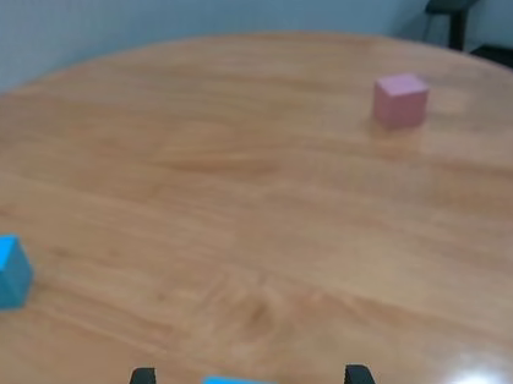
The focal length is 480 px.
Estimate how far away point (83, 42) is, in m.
0.57
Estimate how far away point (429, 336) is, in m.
0.23
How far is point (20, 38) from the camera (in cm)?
51.7
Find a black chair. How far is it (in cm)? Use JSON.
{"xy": [457, 1], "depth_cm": 106.1}
